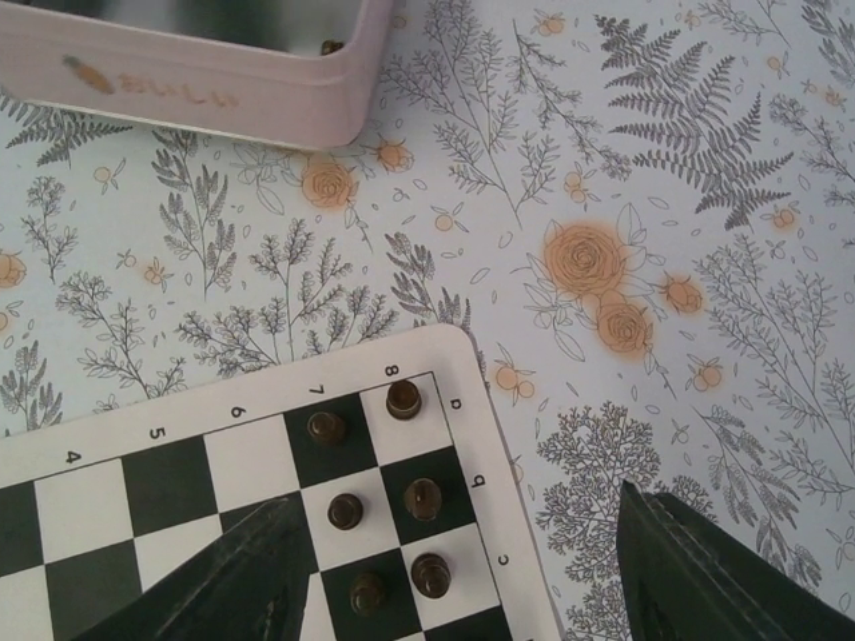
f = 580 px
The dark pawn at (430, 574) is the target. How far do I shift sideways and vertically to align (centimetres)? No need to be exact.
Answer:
2cm left / 12cm down.
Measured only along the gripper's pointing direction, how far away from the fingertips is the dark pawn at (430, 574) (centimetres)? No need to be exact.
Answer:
9cm.
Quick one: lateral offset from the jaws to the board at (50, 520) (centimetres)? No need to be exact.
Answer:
19cm left.
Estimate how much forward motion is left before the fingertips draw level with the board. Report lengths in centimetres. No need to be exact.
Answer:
11cm.
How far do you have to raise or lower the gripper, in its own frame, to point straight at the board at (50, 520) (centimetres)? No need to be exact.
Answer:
11cm down.
